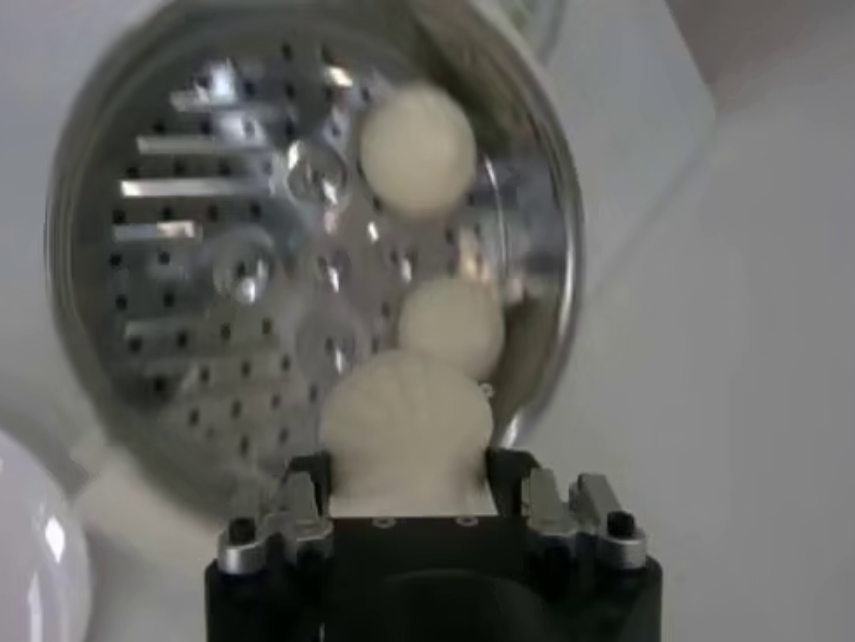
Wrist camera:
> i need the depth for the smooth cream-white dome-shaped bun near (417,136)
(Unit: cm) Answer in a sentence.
The z-distance from the camera to the smooth cream-white dome-shaped bun near (417,136) is 33.6cm.
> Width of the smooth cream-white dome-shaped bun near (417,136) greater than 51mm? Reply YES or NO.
YES
